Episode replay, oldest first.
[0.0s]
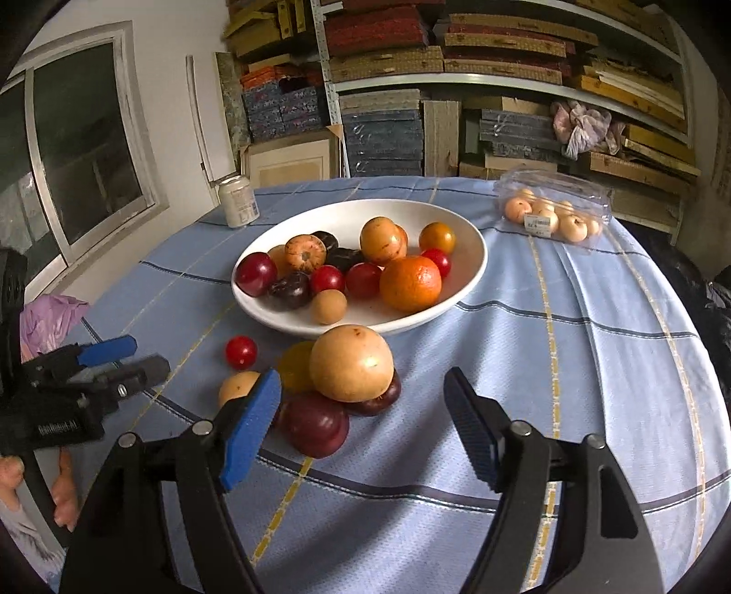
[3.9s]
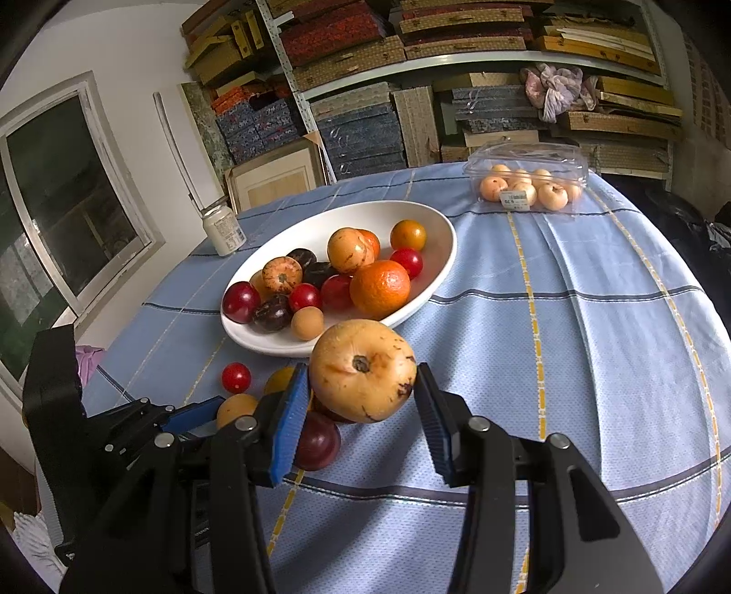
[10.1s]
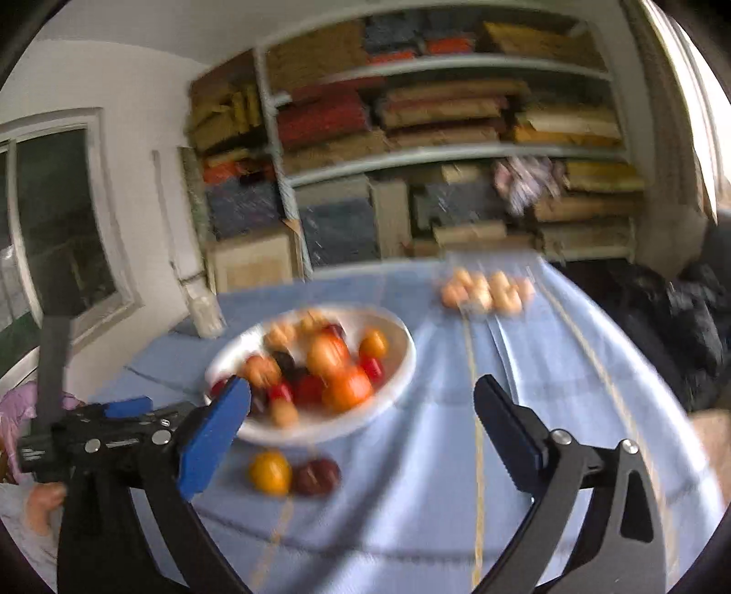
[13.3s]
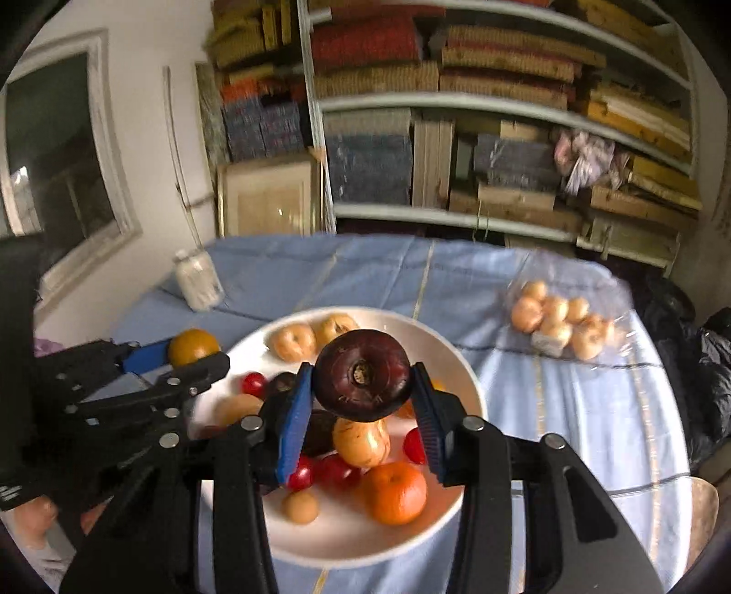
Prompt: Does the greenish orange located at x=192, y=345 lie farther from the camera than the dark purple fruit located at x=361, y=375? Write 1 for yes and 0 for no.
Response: 1

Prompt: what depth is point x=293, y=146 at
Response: ~123.1 cm.

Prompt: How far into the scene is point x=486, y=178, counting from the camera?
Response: ~99.6 cm.

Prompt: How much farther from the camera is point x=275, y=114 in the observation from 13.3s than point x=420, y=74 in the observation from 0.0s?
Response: 24.4 cm.

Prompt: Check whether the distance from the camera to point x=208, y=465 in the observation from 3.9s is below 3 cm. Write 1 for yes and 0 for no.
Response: 0

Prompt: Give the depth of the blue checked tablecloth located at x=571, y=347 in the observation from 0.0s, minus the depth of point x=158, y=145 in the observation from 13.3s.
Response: -76.9 cm.

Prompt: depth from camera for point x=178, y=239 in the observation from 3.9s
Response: ~126.0 cm.

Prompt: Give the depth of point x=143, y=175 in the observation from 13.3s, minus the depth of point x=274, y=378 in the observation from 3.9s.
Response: 75.1 cm.

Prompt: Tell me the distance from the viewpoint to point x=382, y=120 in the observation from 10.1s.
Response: ~112.9 cm.

